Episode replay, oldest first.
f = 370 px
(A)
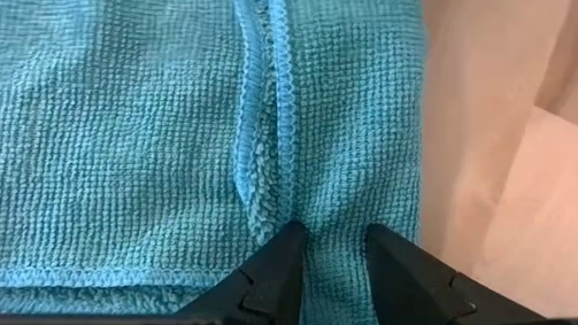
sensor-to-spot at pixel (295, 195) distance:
4 in.
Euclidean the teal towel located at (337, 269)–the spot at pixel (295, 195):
1 in.
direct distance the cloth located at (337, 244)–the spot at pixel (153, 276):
2 in.
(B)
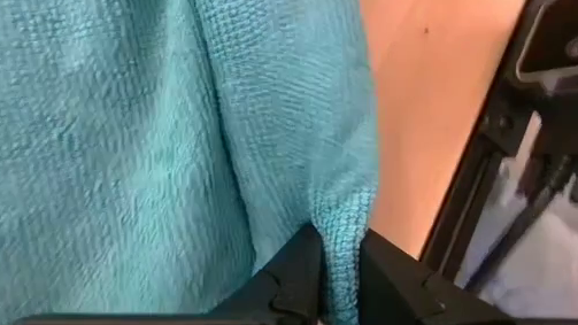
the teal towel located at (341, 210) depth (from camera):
4 in.
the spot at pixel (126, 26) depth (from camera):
4 in.
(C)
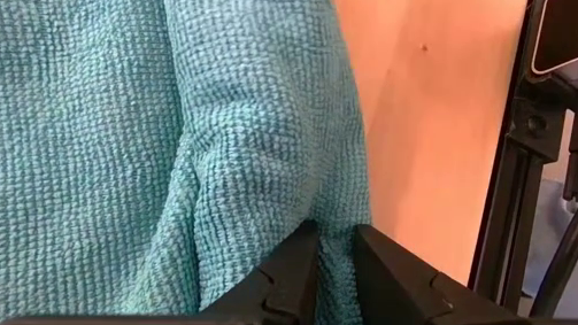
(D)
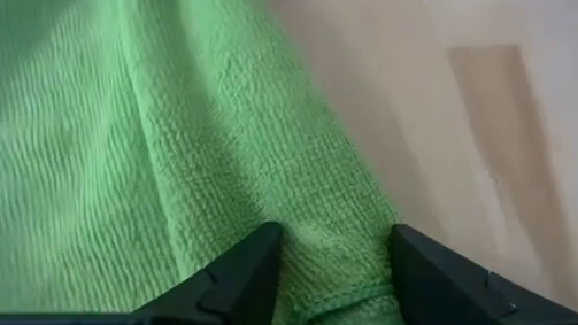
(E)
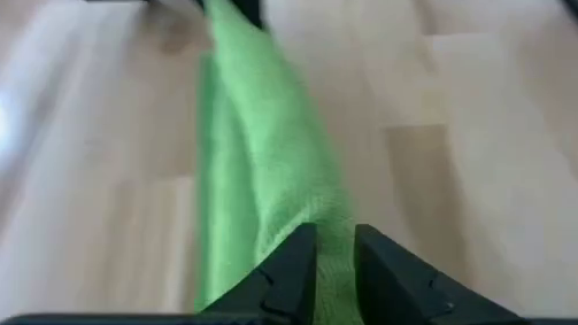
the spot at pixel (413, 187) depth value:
6 in.
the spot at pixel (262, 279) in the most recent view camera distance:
3 in.
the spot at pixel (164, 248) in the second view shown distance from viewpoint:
4 in.
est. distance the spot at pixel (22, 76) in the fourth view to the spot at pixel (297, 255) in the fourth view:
5 in.
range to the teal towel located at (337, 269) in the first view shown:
4 in.
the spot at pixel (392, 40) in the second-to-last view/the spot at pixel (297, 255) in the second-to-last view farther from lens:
The spot at pixel (392, 40) in the second-to-last view.
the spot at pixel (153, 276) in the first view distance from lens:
4 in.
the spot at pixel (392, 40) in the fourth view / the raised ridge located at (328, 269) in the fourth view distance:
4 in.
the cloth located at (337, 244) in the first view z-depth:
4 in.
